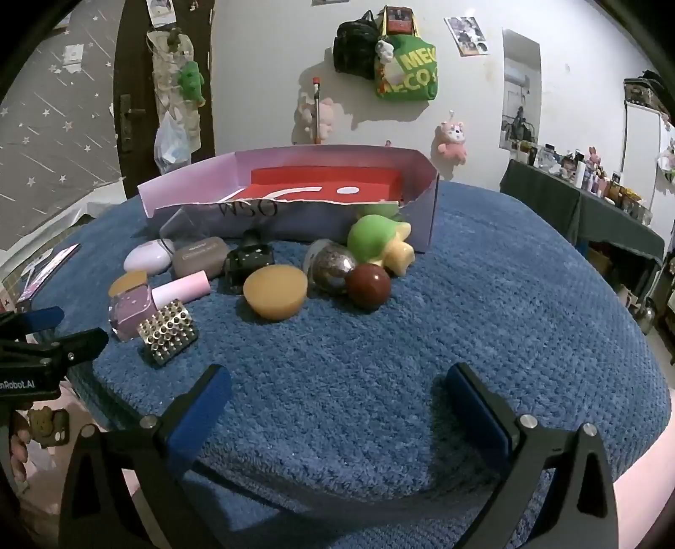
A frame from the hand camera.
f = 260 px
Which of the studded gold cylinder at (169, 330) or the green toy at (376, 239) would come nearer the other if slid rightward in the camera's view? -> The studded gold cylinder.
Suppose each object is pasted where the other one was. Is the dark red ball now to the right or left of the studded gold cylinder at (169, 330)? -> Left.
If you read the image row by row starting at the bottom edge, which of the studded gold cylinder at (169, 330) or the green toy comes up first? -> The studded gold cylinder.
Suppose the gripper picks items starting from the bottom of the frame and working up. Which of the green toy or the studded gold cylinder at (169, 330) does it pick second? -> The green toy.
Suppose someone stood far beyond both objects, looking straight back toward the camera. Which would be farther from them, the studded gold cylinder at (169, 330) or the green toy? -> The studded gold cylinder.
